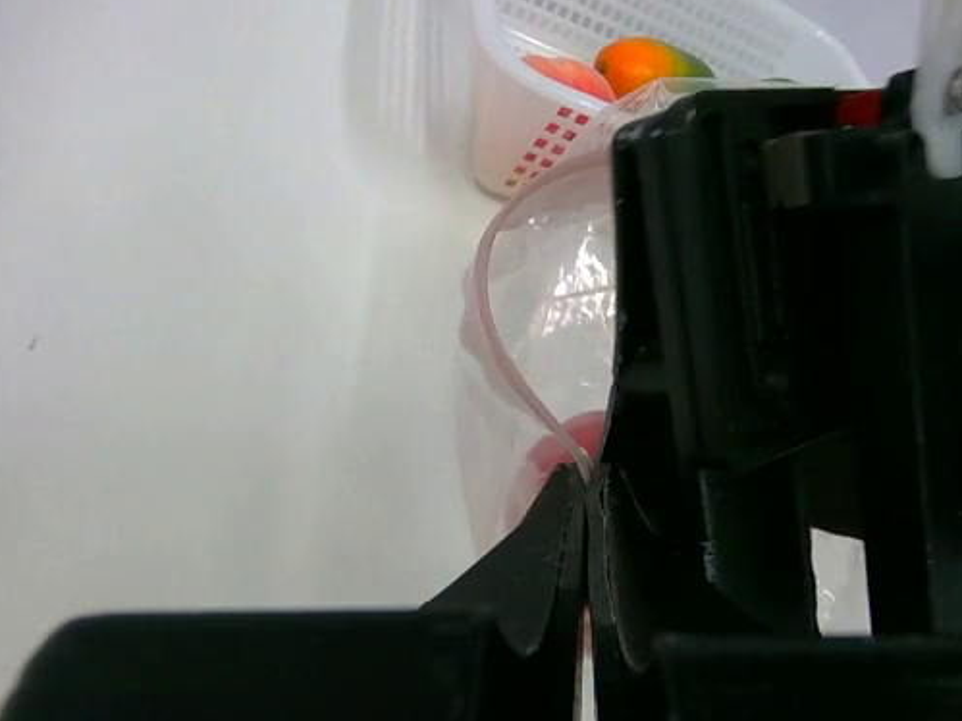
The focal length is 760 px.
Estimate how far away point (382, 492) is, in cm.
31.9
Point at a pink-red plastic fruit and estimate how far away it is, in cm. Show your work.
Location: (569, 66)
Endpoints: (528, 56), (612, 89)
Size in pixels = √((612 - 528)² + (89 - 56)²) = 90 px
Real size ≈ 5.3 cm
Distance = focal length · real size / size in pixels = 760 · 5.3 / 90 = 44.8 cm
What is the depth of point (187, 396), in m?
0.300
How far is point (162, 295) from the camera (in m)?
0.319
